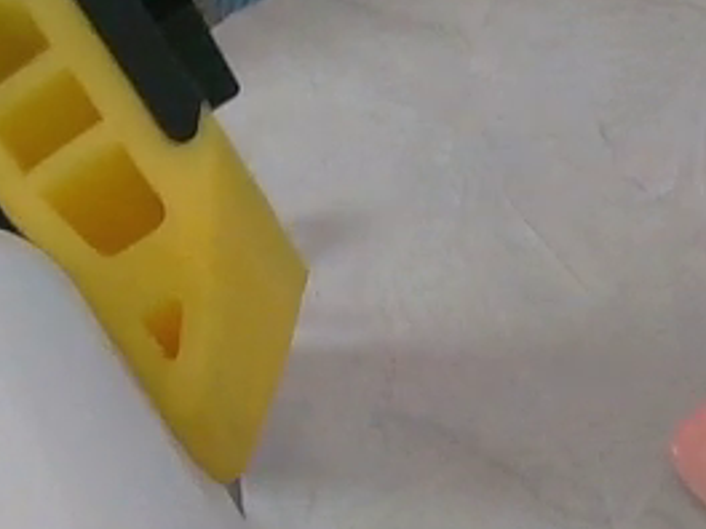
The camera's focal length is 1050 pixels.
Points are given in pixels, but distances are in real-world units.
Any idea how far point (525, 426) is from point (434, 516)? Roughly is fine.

Roughly 52 mm

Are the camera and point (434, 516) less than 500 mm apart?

Yes

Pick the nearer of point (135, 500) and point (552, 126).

Point (135, 500)

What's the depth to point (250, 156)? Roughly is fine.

Roughly 600 mm

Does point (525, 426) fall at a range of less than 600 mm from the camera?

Yes

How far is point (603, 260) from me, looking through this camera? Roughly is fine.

Roughly 453 mm

